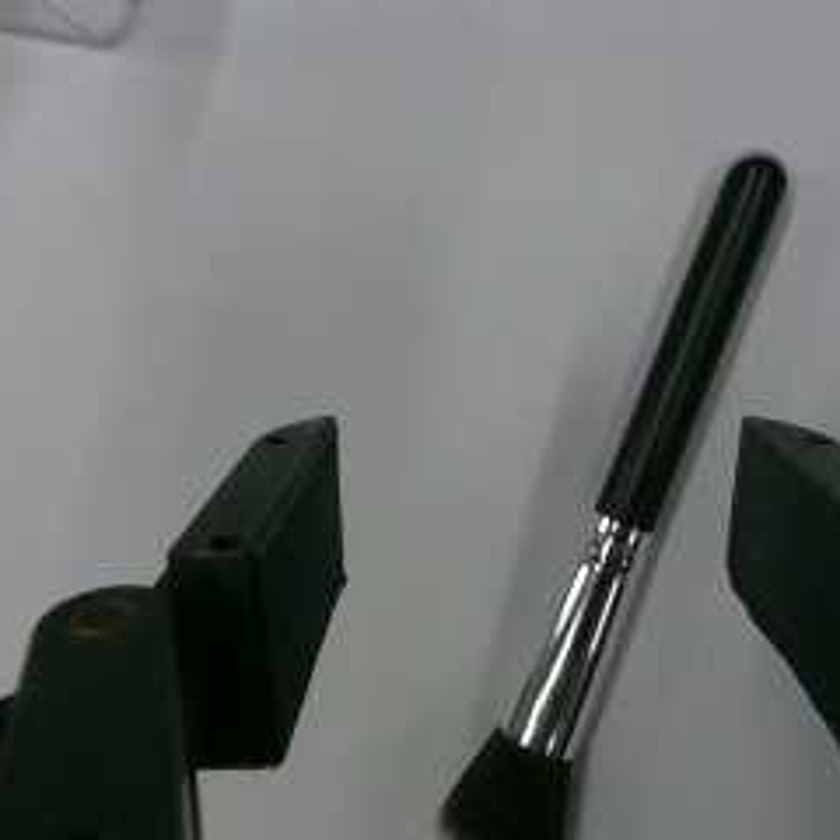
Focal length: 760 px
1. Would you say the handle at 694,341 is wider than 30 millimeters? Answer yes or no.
No
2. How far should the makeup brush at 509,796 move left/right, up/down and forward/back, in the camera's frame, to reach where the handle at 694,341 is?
35 millimeters right; 89 millimeters up; 5 millimeters back
